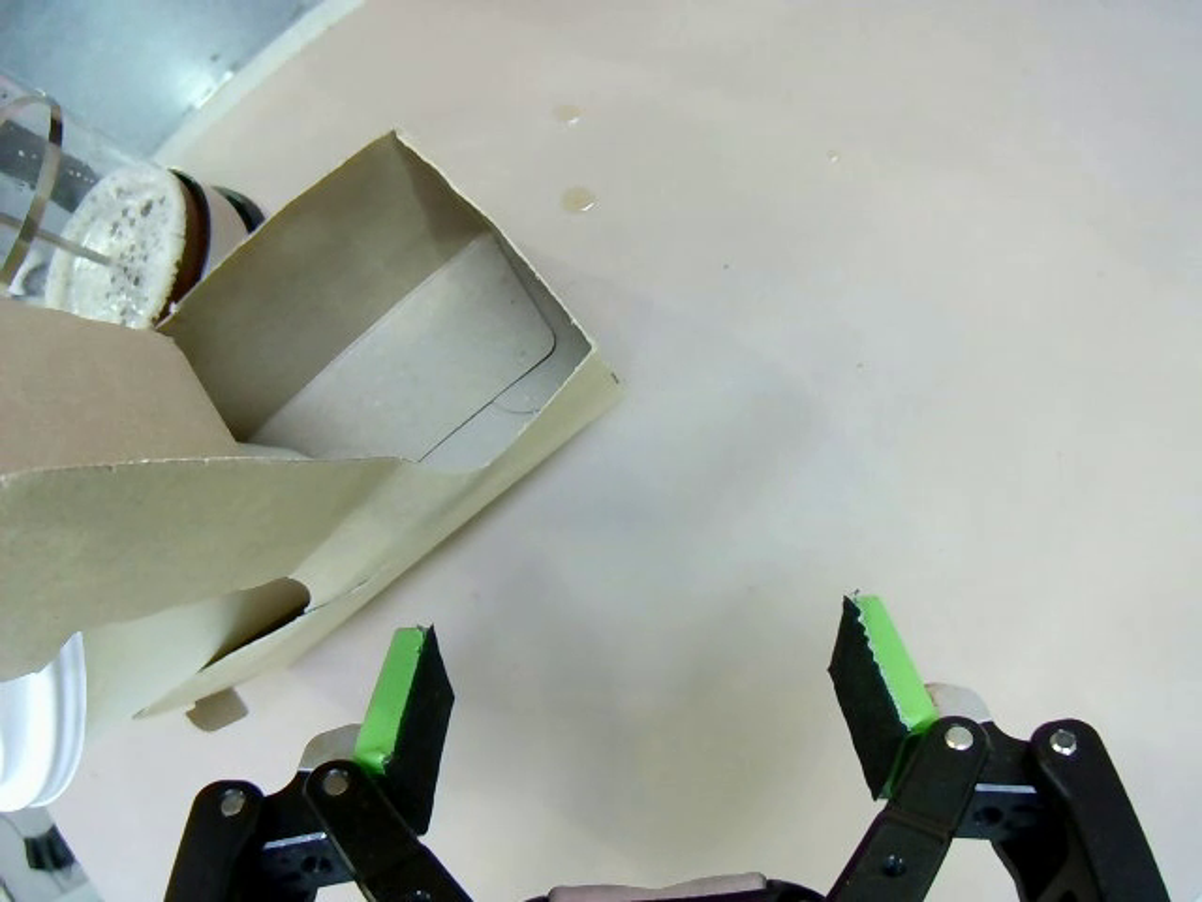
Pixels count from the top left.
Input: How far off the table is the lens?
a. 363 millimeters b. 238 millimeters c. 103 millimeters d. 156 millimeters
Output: b.
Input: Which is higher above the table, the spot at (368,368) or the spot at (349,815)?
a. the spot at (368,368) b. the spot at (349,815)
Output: b.
